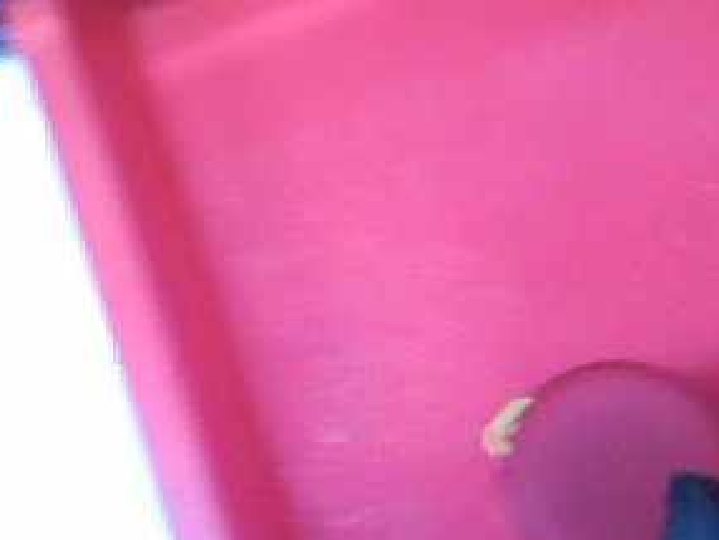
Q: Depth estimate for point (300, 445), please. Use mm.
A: about 286 mm
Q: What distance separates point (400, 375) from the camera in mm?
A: about 288 mm
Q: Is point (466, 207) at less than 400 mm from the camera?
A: yes
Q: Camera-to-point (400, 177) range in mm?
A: about 301 mm
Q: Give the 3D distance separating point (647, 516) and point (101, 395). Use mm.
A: about 145 mm
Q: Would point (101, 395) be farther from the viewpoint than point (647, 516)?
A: yes
